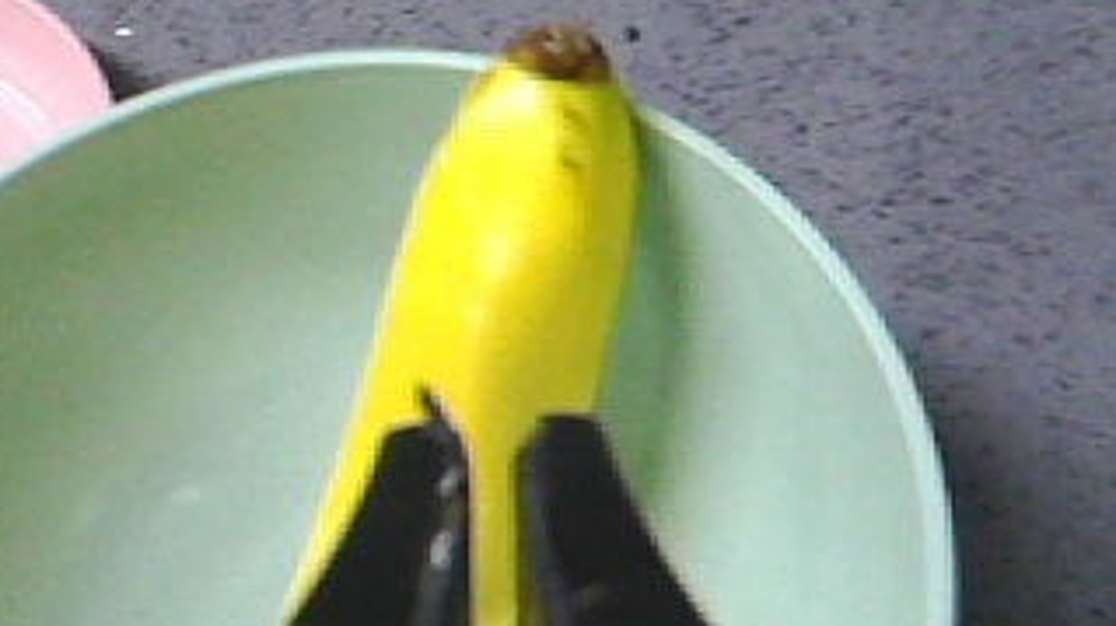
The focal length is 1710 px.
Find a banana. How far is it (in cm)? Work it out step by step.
Location: (502, 299)
Edge pixels: (380, 329), (593, 396)
Span in pixels = sqrt((593 - 380)^2 + (396 - 329)^2) = 223 px
Physical span ≈ 3.9 cm
Depth = focal length * physical span / span in pixels = 1710 * 3.9 / 223 = 29.9 cm
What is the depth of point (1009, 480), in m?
0.353
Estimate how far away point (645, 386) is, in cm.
32.0
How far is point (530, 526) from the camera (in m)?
0.097
